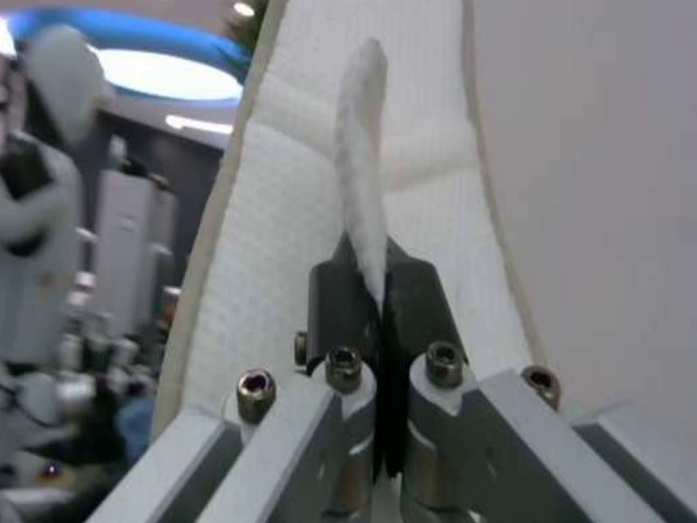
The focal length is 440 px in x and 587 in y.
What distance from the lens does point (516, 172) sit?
66.5cm

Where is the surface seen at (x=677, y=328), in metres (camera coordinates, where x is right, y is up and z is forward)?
(0.338, -0.051, 0.466)

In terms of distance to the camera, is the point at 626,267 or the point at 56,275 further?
the point at 56,275

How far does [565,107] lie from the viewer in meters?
0.61

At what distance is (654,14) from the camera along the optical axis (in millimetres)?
529

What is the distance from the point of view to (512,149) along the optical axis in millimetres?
674

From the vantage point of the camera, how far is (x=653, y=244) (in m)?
0.49

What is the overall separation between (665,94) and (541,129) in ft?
0.51

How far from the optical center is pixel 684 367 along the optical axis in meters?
0.46

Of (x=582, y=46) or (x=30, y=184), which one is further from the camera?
(x=30, y=184)

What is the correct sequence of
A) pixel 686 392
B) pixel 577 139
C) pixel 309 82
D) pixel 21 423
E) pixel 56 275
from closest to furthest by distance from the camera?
pixel 309 82
pixel 686 392
pixel 577 139
pixel 21 423
pixel 56 275

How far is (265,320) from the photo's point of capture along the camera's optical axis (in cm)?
15.5

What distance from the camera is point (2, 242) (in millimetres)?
787

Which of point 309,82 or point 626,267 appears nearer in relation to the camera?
point 309,82

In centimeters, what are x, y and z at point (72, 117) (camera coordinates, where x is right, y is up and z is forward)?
(-64.9, 25.3, 97.8)

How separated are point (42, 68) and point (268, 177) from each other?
1047 millimetres

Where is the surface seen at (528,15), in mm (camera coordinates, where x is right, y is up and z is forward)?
(272, 282, 673)

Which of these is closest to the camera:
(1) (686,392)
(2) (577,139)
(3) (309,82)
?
(3) (309,82)

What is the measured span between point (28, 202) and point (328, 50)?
846 millimetres

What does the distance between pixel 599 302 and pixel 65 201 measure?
96.4 centimetres

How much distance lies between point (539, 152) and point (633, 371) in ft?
0.84

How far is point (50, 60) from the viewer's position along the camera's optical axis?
940mm

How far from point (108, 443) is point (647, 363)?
93.1cm
